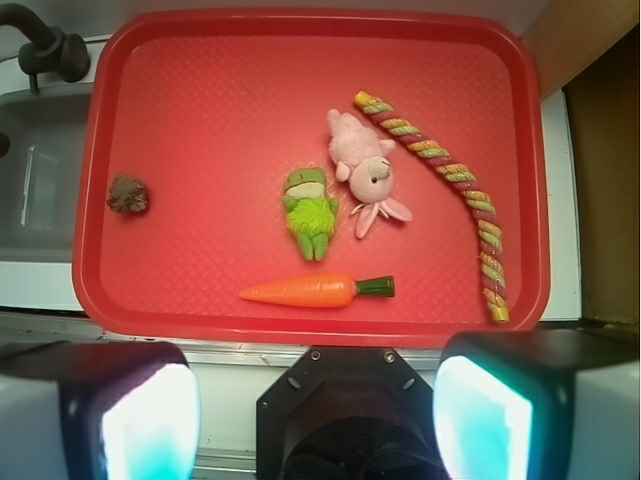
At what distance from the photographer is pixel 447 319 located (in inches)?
10.90

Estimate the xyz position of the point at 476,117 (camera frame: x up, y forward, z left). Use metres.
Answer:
(0.118, 0.296, -0.158)

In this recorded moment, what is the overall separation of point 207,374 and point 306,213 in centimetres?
16.3

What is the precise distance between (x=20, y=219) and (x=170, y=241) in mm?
173

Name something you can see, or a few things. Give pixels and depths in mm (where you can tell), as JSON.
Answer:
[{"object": "green plush toy", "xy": [309, 212], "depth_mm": 265}, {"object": "twisted rope toy", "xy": [452, 180]}, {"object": "pink plush bunny", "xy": [367, 170], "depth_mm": 269}, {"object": "tray", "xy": [200, 89], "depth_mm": 311}, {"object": "orange toy carrot", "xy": [315, 291], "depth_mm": 266}, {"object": "rock", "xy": [128, 194], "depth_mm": 283}]

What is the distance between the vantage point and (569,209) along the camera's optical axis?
28.7 cm

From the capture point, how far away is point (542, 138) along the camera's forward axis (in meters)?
0.275

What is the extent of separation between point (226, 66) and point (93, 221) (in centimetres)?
19.3

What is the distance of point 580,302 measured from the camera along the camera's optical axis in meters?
0.281

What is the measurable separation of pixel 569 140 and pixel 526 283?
0.147 metres

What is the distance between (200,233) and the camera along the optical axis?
11.70 inches

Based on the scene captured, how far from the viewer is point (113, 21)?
31.2cm

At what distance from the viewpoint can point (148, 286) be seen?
0.295 m

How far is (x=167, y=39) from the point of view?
316mm

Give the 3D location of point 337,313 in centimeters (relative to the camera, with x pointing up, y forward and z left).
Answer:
(-5.8, 27.9, -2.7)
